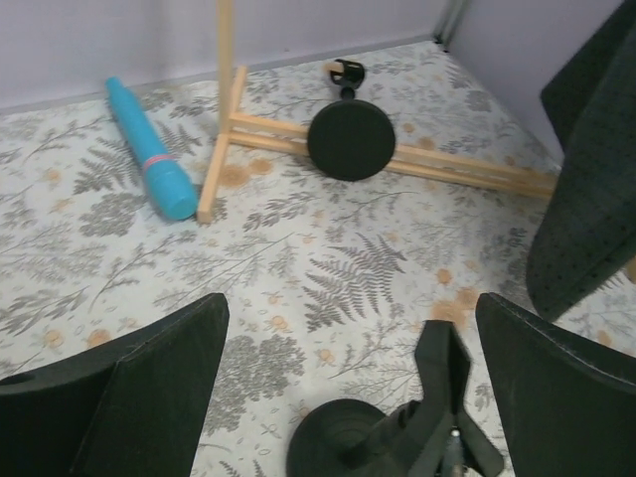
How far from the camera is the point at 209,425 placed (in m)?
0.384

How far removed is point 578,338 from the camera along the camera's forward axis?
0.094 m

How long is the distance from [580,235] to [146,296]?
1.426 feet

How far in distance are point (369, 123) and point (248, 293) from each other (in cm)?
24.1

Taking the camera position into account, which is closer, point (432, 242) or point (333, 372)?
point (333, 372)

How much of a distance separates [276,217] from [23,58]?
0.341 meters

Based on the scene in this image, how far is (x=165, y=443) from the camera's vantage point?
103 millimetres

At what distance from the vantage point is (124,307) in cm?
43.1

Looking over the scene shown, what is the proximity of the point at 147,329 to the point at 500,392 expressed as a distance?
0.327ft

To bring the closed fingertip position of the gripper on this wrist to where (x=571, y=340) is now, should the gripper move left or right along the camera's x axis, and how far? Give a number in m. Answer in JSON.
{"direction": "right", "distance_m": 0.045}

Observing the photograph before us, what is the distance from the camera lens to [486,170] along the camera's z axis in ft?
1.902

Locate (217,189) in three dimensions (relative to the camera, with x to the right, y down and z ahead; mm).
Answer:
(-116, -58, 516)

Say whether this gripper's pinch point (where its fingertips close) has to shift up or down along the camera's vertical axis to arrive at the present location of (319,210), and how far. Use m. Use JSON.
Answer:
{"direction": "up", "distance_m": 0.056}

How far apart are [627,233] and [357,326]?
272 mm

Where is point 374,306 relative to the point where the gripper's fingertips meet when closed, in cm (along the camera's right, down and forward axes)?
(5.1, 5.6, 32.7)

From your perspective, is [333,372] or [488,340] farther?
[333,372]

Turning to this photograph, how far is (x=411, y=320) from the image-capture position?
474 millimetres

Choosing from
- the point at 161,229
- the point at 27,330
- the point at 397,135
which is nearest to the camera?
the point at 27,330

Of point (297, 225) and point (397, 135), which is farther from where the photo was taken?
point (397, 135)

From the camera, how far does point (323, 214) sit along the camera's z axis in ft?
1.759

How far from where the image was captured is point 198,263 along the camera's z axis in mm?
471

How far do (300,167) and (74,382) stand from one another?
0.514 metres

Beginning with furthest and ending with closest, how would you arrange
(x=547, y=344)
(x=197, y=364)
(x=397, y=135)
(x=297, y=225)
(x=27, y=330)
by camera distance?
(x=397, y=135)
(x=297, y=225)
(x=27, y=330)
(x=197, y=364)
(x=547, y=344)

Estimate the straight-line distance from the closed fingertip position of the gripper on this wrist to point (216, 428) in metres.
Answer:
0.295

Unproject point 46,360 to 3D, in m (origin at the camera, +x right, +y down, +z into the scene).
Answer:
(-0.236, 0.106, 0.394)

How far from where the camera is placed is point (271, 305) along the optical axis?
0.457 metres

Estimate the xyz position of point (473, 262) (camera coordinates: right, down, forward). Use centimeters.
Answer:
(20.2, 3.1, 53.4)
